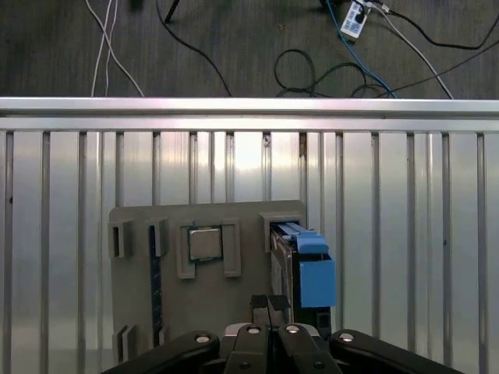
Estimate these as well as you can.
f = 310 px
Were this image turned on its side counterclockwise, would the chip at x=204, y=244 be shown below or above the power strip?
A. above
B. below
B
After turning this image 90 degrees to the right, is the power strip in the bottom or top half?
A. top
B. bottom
B
